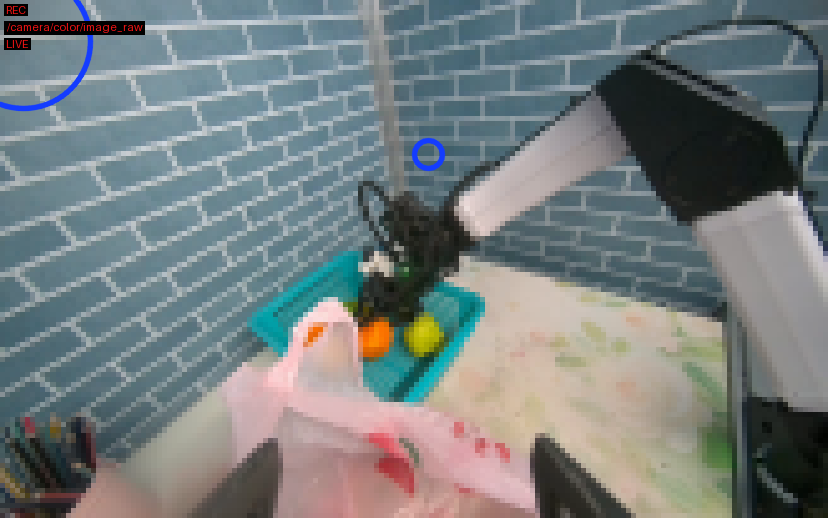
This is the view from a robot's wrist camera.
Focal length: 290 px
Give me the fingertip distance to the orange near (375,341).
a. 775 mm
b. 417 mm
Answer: b
